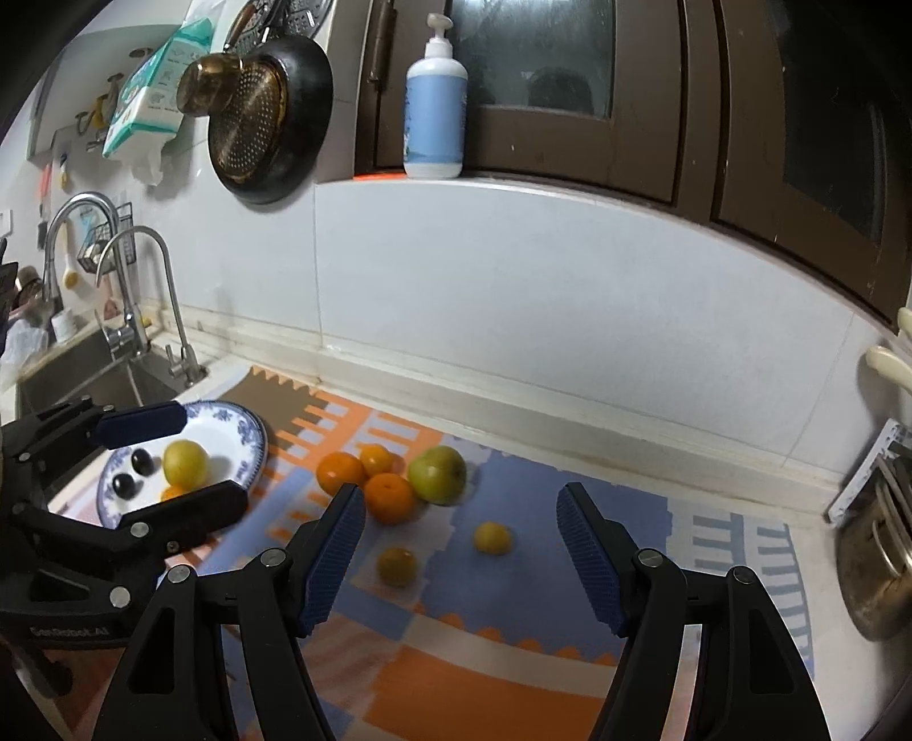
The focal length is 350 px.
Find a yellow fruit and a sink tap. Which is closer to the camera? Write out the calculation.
Yellow fruit: at (492, 536), depth ≈ 24.1 cm
Sink tap: at (185, 366), depth ≈ 40.8 cm
Comparison: 24.1 < 40.8
Closer to the camera: yellow fruit
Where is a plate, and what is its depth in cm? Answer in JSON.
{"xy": [229, 431], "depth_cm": 32.4}
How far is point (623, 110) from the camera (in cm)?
23.3
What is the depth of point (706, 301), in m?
0.243
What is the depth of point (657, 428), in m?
0.314
